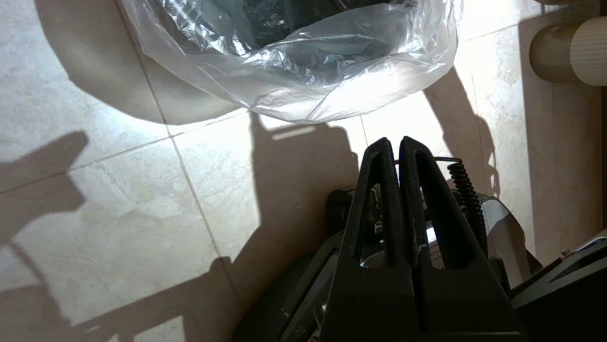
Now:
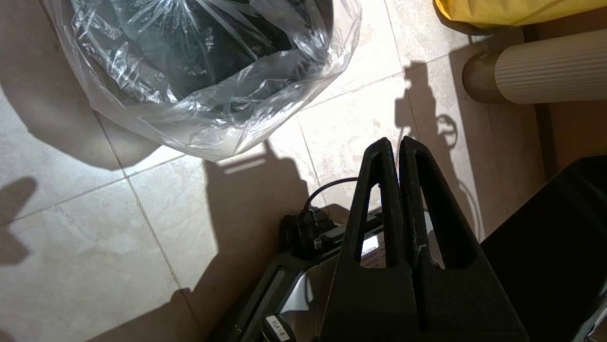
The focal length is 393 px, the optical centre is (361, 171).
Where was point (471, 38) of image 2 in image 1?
[544, 8]
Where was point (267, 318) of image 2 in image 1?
[323, 307]
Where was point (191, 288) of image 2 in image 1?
[232, 259]
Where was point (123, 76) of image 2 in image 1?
[181, 13]
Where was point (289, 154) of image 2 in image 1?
[341, 123]
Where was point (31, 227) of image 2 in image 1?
[71, 183]
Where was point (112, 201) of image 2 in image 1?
[155, 162]
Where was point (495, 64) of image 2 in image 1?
[571, 38]
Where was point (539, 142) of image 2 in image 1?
[601, 128]
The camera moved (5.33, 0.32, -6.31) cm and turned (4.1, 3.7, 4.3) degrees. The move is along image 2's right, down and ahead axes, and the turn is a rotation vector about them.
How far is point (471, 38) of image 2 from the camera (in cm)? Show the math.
Same point in image 1: (544, 8)
Lens distortion: small
With the camera's turn undone = (544, 8) rotated by (-4.1, -3.7, -4.3) degrees = (499, 32)
Shift in x = 499 - 471 = 28 px
Pixels from centre = 499 - 361 = 138 px
Depth = (focal length · move right - pixels from centre · move ahead) / shift = (393 · 5.33 - 138 · (-6.31)) / 28 = (2094.69 - (-870.78)) / 28 = 2965.47 / 28 = 105.9 cm
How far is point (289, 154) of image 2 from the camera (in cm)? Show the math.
Same point in image 1: (341, 123)
Lens distortion: small
With the camera's turn undone = (341, 123) rotated by (-4.1, -3.7, -4.3) degrees = (313, 154)
Shift in x = 313 - 289 = 24 px
Pixels from centre = 313 - 361 = -48 px
Depth = (focal length · move right - pixels from centre · move ahead) / shift = (393 · 5.33 - (-48) · (-6.31)) / 24 = (2094.69 - 302.88) / 24 = 1791.81 / 24 = 74.7 cm
